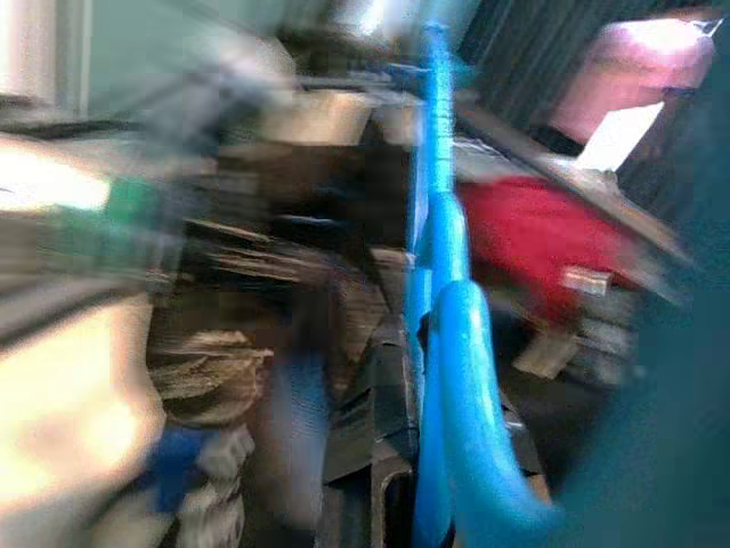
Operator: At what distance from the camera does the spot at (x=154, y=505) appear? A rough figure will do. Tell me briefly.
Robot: About 0.85 m.
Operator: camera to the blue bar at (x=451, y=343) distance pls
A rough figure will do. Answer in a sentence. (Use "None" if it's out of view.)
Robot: It's about 0.06 m away.
